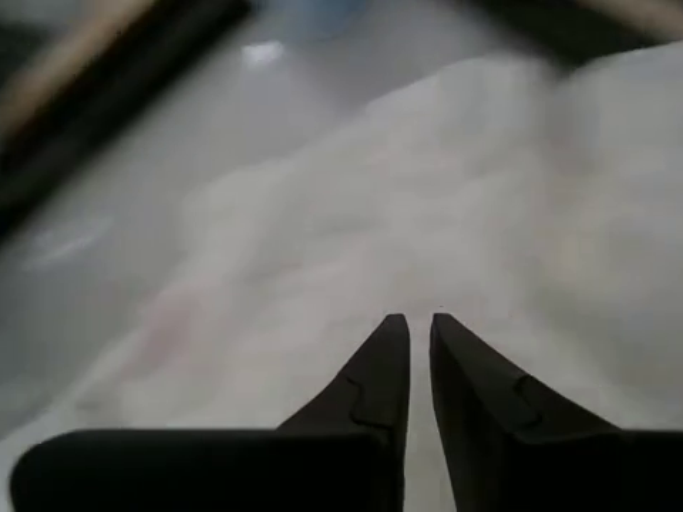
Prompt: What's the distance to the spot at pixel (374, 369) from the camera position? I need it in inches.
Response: I'd say 3.0 in.

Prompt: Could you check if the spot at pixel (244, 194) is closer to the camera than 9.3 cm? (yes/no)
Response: no

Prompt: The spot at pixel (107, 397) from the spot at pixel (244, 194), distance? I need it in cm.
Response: Looks like 11.5 cm.

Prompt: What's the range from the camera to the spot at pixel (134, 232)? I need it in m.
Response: Close to 0.275 m.

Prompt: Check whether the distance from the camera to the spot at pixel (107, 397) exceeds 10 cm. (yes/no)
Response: yes

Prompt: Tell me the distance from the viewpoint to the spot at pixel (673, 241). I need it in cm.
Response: About 11.2 cm from the camera.

